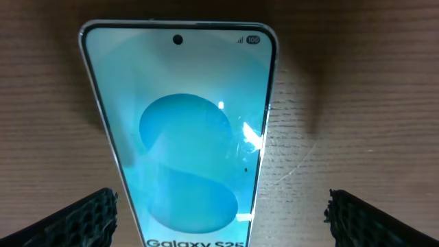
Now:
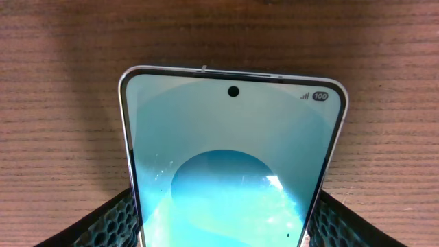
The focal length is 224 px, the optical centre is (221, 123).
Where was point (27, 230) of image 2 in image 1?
[43, 176]
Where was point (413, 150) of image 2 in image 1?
[374, 97]
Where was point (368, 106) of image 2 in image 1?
[334, 57]
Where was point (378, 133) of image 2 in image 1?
[343, 82]
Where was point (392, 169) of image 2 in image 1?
[356, 115]
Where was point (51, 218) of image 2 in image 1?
[63, 165]
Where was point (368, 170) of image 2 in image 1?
[335, 116]
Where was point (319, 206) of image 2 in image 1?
on the gripper
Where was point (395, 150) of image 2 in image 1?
[358, 97]
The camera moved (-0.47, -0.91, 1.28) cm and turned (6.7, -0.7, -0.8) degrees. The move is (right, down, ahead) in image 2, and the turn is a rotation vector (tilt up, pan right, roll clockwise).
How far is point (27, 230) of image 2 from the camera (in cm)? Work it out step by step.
Same point in image 1: (43, 176)
Lens distortion: small
With the camera's turn undone = (43, 176) rotated by (-6.7, 0.7, 0.8) degrees = (40, 201)
Shift in y = 201 - 230 = -29 px
Pixels from centre = 201 - 123 = 78 px
Depth = (focal length * move down - pixels from centre * move ahead) / shift = (224 * (-0.91) - 78 * 1.28) / (-29) = (-203.84 - 99.84) / (-29) = -303.68 / (-29) = 10.5 cm
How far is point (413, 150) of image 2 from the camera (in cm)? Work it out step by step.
Same point in image 1: (374, 97)
Lens distortion: small
With the camera's turn undone = (374, 97) rotated by (-6.7, 0.7, 0.8) degrees = (377, 125)
Shift in x = 377 - 413 = -36 px
Pixels from centre = 377 - 221 = 156 px
Depth = (focal length * move right - pixels from centre * move ahead) / shift = (224 * (-0.47) - 156 * 1.28) / (-36) = (-105.28 - 199.68) / (-36) = -304.96 / (-36) = 8.5 cm
